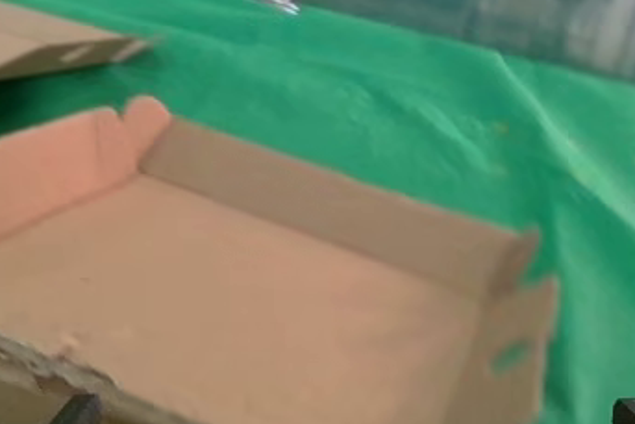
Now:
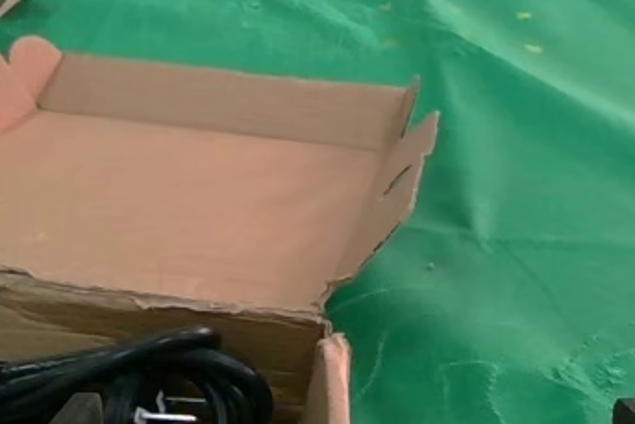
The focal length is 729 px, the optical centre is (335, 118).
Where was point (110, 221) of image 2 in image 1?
[198, 328]
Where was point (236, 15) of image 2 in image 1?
[346, 106]
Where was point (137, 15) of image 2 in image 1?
[249, 87]
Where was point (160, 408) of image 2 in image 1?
out of view
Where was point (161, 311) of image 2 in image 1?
out of view
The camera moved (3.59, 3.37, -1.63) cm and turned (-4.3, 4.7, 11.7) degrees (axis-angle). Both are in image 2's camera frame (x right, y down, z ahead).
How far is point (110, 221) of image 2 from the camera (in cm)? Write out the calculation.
In image 1: (198, 328)
Lens distortion: small
With the camera's turn undone = (198, 328) rotated by (4.3, -4.7, -11.7) degrees = (179, 302)
Disparity in y = 302 - 221 = 81 px
Pixels from centre = 302 - 118 = 184 px
Depth = (focal length * move down - pixels from centre * move ahead) / disparity = (729 * 3.37 - 184 * (-1.63)) / 81 = (2456.73 - (-299.92)) / 81 = 2756.65 / 81 = 34.0 cm
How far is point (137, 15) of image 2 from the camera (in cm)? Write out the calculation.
In image 1: (249, 87)
Lens distortion: small
With the camera's turn undone = (249, 87) rotated by (4.3, -4.7, -11.7) degrees = (177, 56)
Disparity in y = 56 - 15 = 41 px
Pixels from centre = 56 - 118 = -62 px
Depth = (focal length * move down - pixels from centre * move ahead) / disparity = (729 * 3.37 - (-62) * (-1.63)) / 41 = (2456.73 - 101.06) / 41 = 2355.67 / 41 = 57.5 cm
